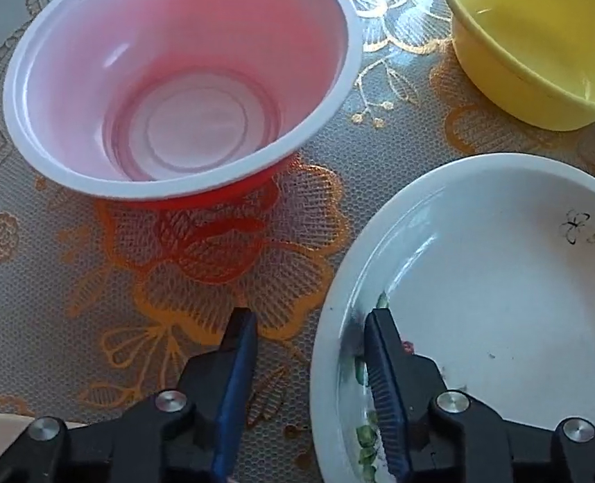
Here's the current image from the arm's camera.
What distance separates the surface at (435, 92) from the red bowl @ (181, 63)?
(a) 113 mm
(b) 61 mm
a
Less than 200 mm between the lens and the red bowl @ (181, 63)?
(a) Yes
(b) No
a
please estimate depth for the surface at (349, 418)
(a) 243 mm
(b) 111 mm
b
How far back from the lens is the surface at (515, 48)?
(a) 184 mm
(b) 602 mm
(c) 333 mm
a
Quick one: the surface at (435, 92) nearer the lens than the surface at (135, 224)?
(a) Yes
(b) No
b
